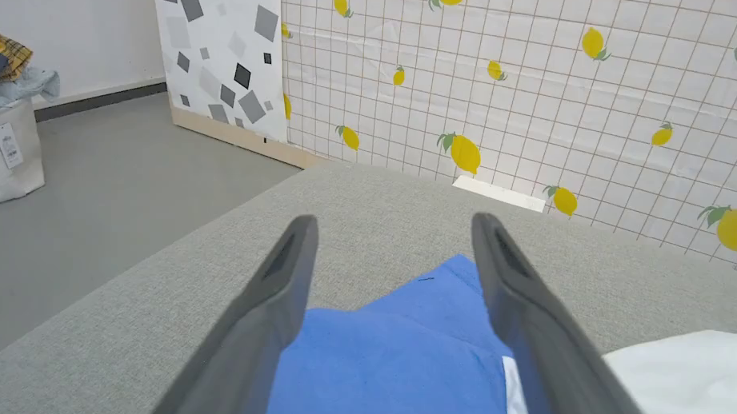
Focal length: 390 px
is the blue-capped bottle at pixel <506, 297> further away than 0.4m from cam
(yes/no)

Not in the image

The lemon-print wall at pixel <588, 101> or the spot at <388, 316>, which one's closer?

The spot at <388, 316>

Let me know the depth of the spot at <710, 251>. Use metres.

0.785m

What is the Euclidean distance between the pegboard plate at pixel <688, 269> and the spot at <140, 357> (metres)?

Pegboard plate not found

